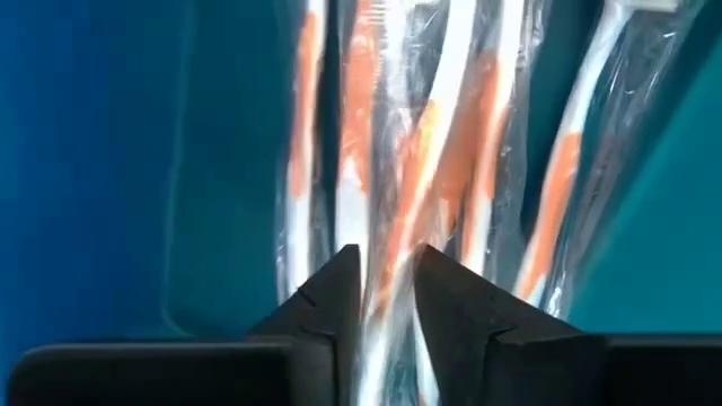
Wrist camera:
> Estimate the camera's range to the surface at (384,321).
13.6 centimetres.
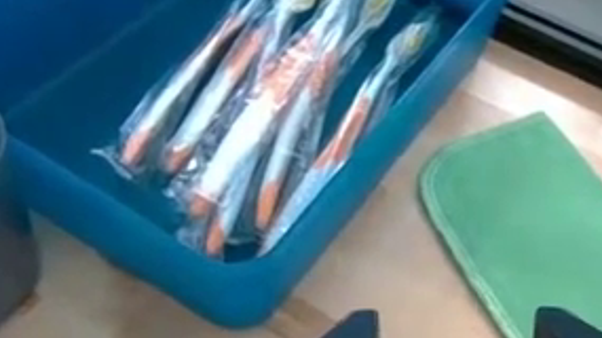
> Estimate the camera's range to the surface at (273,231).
31.0 centimetres.
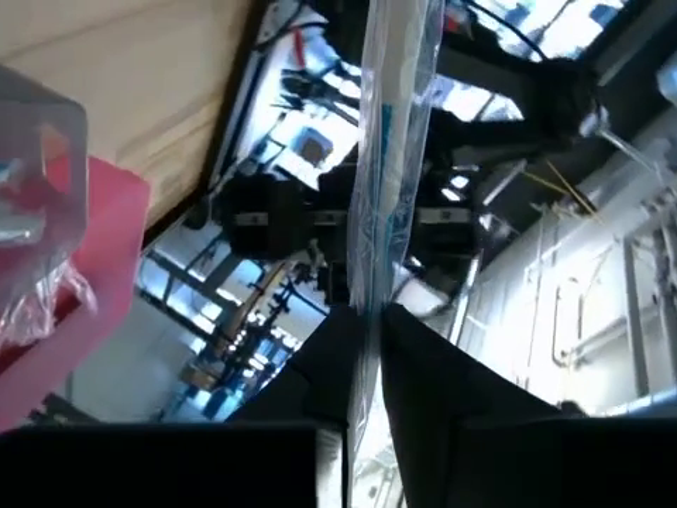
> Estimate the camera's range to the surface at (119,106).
40.7 centimetres.
